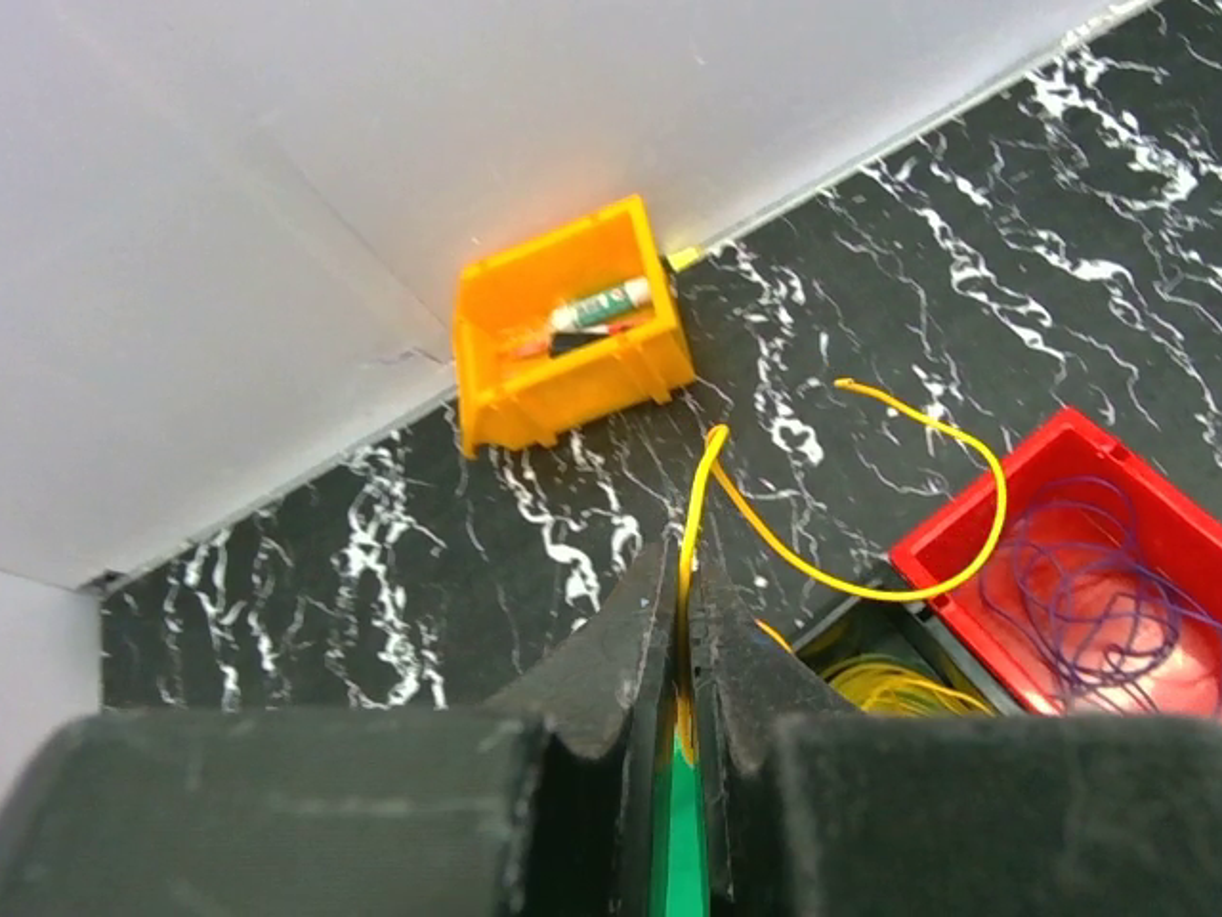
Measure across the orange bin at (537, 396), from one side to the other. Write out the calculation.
Physical size ≈ 13.4 cm
Edges: (522, 245), (587, 421)
Apparent size = √((587 - 522)² + (421 - 245)²) = 188 px
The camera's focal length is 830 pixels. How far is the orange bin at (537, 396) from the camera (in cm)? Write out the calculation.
Distance = focal length · physical size / apparent size = 830 · 13.4 / 188 = 59.2 cm
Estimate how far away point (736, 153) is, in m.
0.600
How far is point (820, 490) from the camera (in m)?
0.517
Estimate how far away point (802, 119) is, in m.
0.598
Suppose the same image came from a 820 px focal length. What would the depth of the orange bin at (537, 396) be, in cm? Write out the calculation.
Distance = focal length · physical size / apparent size = 820 · 13.4 / 188 = 58.4 cm
